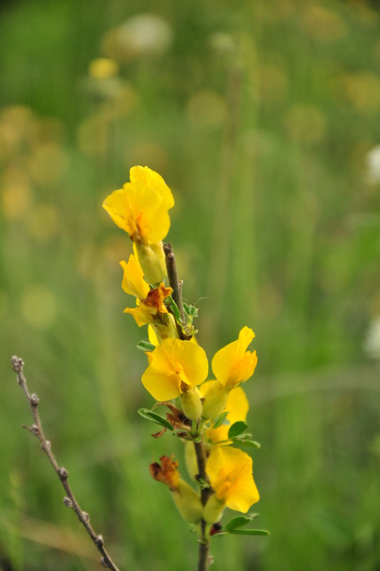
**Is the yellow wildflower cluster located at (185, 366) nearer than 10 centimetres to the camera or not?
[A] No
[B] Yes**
[A]

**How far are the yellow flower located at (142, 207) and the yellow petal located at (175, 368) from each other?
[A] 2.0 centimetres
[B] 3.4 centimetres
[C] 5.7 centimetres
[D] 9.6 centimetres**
[B]

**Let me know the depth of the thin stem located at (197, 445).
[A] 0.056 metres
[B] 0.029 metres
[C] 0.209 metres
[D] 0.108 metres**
[C]

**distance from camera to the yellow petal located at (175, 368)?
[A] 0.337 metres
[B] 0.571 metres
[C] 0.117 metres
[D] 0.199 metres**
[D]

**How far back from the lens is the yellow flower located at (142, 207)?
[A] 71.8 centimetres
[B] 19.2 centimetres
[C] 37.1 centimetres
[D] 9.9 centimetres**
[B]

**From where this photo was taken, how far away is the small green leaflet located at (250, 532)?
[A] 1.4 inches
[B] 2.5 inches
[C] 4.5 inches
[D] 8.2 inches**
[D]

